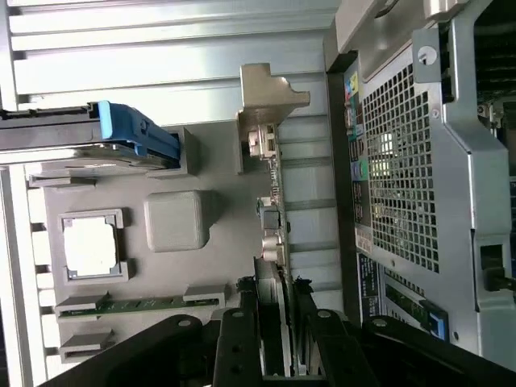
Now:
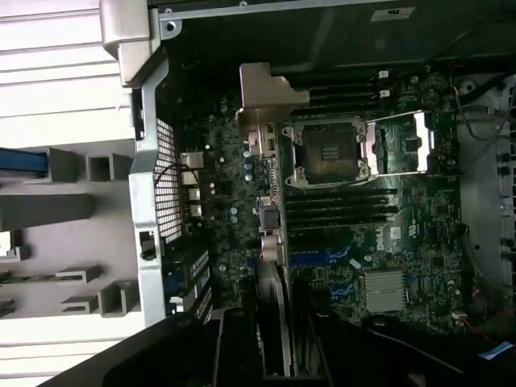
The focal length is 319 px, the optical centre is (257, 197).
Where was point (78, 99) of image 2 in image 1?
[199, 65]
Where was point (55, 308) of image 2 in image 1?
hidden
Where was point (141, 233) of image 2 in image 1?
[484, 248]
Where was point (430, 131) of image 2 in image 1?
out of view
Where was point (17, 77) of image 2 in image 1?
[114, 36]
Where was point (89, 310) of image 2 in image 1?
hidden
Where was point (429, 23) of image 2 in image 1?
out of view
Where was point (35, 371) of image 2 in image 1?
out of view
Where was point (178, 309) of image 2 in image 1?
hidden
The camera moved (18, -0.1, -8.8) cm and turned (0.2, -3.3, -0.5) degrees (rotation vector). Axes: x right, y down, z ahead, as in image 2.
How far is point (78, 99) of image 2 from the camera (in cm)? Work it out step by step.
Same point in image 1: (199, 65)
Lens distortion: small
With the camera's turn undone = (199, 65) rotated by (-0.2, 3.3, 0.5) degrees = (219, 67)
Shift in x = 219 - 78 = 141 px
Pixels from centre = 219 - 257 = -38 px
Depth = (focal length * move right - pixels from centre * move ahead) / shift = (319 * 18 - (-38) * (-8.8)) / 141 = (5742 - 334.4) / 141 = 5407.6 / 141 = 38.4 cm
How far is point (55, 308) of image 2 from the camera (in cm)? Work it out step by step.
Same point in image 1: hidden, so can't triangulate
Estimated depth ~ 38.0 cm
